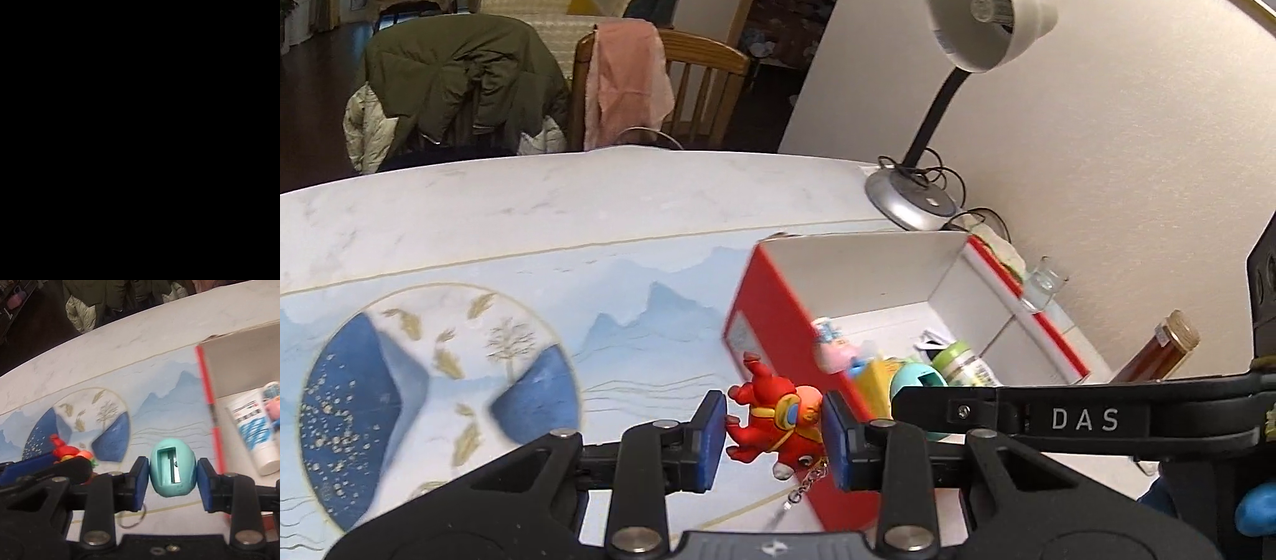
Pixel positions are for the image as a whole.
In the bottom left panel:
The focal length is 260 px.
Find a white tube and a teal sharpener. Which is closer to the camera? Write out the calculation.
White tube: at (256, 433), depth ≈ 30.8 cm
Teal sharpener: at (173, 468), depth ≈ 14.2 cm
Depths: 14.2 < 30.8
Closer: teal sharpener
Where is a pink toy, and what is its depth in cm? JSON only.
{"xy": [278, 407], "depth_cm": 31.5}
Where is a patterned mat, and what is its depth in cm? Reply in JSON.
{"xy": [82, 423], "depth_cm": 45.5}
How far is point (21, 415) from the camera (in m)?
0.535
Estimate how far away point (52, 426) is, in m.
0.477
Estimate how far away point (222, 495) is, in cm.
9.7
